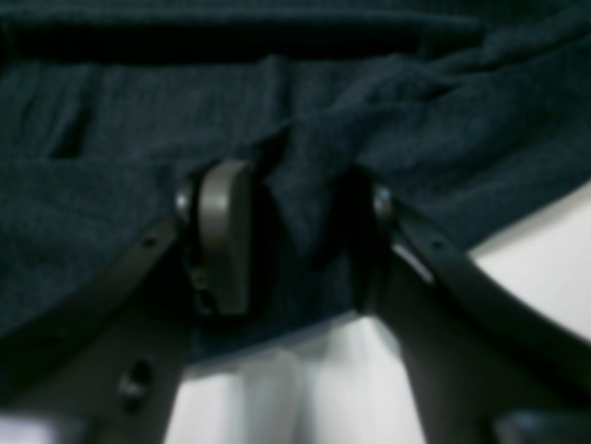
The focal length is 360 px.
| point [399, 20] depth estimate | 126mm |
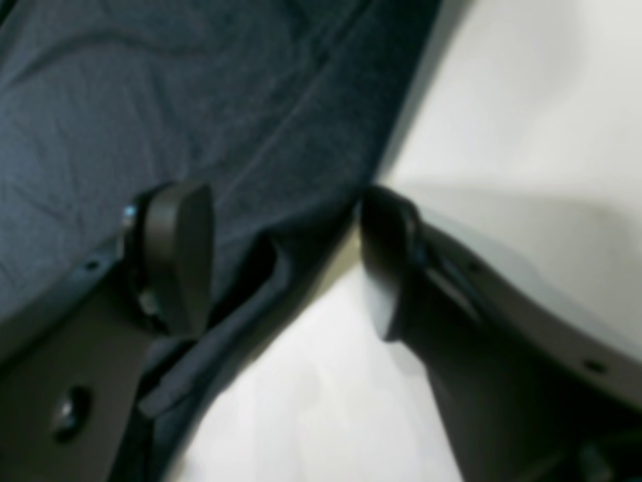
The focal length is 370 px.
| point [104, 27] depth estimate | 232mm |
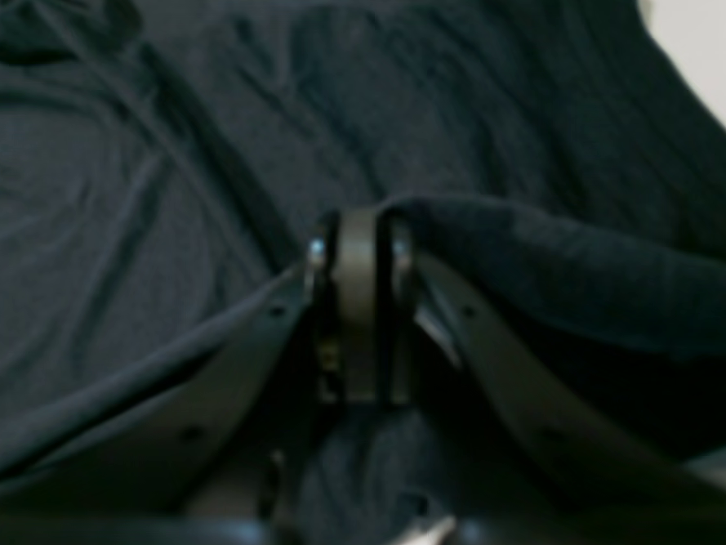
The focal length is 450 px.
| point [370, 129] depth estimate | 193mm |
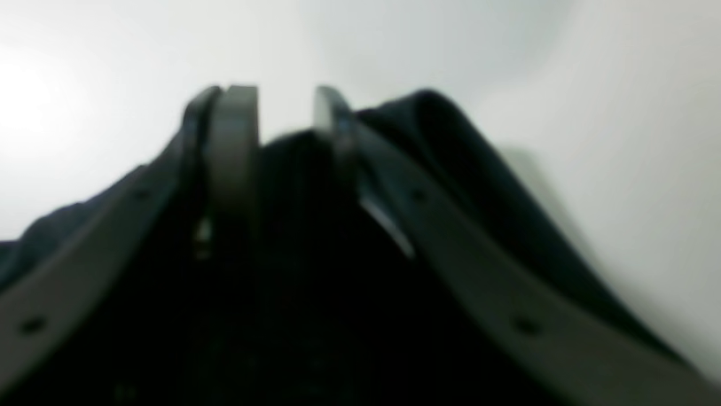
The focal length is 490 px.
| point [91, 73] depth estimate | 171mm |
